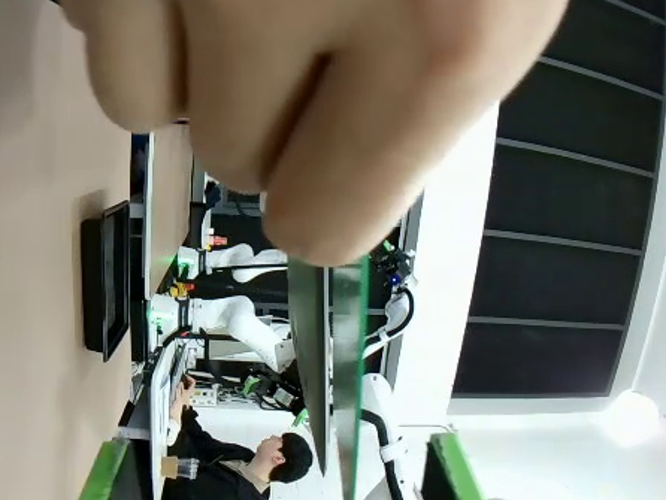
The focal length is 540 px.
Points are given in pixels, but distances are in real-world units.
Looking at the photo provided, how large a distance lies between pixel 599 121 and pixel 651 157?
83.6cm

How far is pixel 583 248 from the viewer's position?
5.34 metres

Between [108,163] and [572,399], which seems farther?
[572,399]

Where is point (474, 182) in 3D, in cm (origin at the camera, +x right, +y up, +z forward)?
(129.7, 62.7, 484.8)

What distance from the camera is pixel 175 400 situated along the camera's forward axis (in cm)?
233.1

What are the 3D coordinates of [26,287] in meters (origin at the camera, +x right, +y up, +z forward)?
(-0.268, -0.029, 0.421)

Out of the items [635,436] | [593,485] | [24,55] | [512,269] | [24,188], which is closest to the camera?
[24,55]

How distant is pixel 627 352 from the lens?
5.63 metres

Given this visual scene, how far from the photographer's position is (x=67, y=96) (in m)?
0.50

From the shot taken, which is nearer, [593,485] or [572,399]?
[593,485]

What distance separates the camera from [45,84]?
0.43 metres

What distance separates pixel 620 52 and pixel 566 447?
4093 millimetres

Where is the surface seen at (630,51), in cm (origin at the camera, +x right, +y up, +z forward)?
(315.7, 213.5, 486.8)

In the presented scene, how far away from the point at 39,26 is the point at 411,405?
5.37 meters

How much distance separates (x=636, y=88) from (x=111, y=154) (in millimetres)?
5769

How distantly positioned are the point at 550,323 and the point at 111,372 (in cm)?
549.3

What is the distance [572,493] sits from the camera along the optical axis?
13.898 feet

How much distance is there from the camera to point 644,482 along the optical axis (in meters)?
4.33

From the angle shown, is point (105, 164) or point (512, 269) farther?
point (512, 269)

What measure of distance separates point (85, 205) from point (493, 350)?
540.2 centimetres

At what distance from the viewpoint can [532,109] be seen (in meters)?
4.89

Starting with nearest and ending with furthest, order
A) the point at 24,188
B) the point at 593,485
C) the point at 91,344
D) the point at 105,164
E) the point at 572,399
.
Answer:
the point at 24,188 → the point at 91,344 → the point at 105,164 → the point at 593,485 → the point at 572,399

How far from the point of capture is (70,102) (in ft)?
1.67
